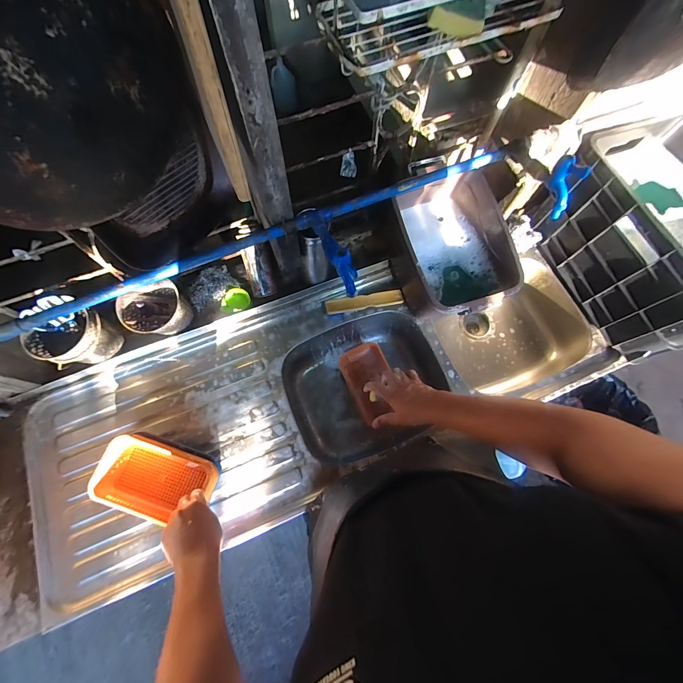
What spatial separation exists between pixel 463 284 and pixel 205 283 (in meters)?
0.661

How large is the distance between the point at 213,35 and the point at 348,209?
0.332 metres

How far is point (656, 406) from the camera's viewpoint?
1.479 m

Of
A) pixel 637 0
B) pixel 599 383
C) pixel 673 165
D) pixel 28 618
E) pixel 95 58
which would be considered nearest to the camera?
pixel 95 58

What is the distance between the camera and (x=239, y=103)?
15.44 inches

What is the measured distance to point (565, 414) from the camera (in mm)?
402

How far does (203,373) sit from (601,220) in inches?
40.00

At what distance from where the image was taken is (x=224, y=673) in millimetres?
366

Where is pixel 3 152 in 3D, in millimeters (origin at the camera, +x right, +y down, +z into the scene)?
(-273, -152, 261)

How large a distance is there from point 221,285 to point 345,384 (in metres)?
0.439

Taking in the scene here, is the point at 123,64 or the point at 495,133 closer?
the point at 123,64

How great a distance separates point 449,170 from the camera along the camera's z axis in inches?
26.22

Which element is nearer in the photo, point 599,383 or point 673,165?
point 673,165

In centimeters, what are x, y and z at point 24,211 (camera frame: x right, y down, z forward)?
(-29.9, -12.3, 30.5)

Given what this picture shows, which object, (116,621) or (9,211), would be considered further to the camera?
(116,621)

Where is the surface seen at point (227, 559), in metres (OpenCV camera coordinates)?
(-0.449, 0.862, 1.279)

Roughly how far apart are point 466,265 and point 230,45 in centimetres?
65.1

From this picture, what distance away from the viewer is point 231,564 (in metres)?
1.277

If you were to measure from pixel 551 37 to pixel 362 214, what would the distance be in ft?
1.687

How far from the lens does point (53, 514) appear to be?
0.707 metres

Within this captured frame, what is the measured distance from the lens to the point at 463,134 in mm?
865

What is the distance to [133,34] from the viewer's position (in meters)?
0.279

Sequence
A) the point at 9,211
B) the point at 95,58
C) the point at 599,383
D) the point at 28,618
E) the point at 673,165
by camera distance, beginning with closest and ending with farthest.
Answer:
1. the point at 95,58
2. the point at 9,211
3. the point at 28,618
4. the point at 673,165
5. the point at 599,383
